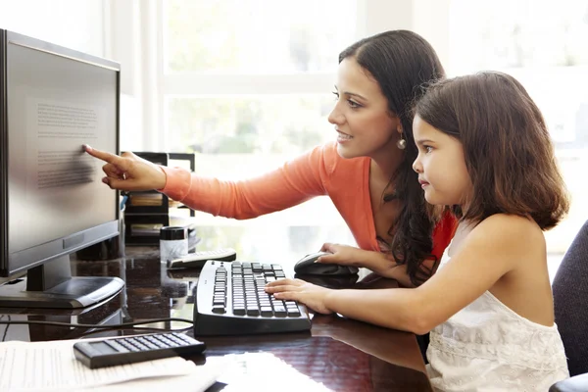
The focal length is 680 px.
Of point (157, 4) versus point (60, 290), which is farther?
point (157, 4)

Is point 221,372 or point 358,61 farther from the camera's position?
point 358,61

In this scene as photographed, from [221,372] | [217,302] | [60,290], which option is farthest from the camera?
[60,290]

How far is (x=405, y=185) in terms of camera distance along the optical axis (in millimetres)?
1562

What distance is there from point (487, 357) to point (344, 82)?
0.72 meters

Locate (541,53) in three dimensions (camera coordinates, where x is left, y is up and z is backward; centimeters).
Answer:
(-96, 55, -263)

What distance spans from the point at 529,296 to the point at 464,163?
25 centimetres

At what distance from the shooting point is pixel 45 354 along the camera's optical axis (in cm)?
85

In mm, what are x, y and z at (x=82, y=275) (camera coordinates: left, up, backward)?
(460, -174, -1476)

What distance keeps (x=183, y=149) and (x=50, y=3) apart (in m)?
0.93

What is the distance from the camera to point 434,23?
249 cm

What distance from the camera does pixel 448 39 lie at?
2.49m

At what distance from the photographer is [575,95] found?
261 cm

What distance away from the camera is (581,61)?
2.61m

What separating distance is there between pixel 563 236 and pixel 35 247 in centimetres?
209

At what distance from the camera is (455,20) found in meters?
2.60

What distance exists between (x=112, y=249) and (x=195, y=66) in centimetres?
123

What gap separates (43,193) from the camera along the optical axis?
1.15 m

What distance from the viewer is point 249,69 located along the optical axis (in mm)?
2730

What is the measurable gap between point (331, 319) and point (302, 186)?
0.77 m

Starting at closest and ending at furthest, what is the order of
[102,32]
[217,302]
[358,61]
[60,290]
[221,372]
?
[221,372] → [217,302] → [60,290] → [358,61] → [102,32]

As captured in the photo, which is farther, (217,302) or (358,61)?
(358,61)

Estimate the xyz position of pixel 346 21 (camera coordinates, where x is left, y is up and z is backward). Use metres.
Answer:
(-0.21, 0.70, -2.71)
